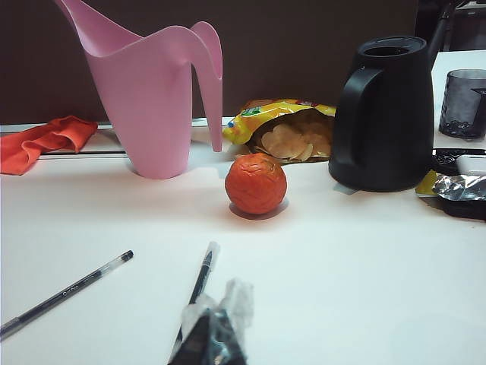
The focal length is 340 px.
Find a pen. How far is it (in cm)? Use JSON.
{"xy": [12, 326], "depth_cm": 29.6}
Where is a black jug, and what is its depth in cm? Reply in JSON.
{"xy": [383, 125], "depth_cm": 41.4}
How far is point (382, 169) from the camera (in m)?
0.433
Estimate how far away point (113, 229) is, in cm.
41.9
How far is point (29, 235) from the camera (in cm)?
42.1
